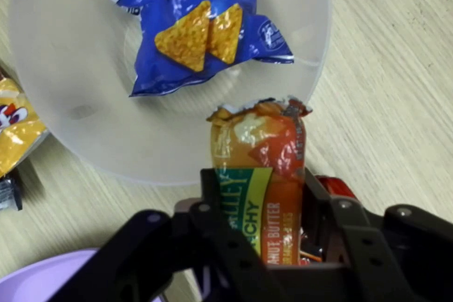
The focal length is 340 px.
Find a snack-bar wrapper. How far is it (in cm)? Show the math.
Location: (257, 132)
Edge pixels: (219, 177), (303, 183)
Size in the image = √((303 − 219)² + (183 − 177)²) = 84 px
True size ≈ 3.7 cm
Depth = focal length × true size / size in the image = 340 × 3.7 / 84 = 15.0 cm
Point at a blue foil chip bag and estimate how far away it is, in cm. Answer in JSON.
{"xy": [205, 30], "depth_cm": 23.0}
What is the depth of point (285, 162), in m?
0.146
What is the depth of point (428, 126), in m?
0.279
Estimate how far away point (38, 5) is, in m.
0.235
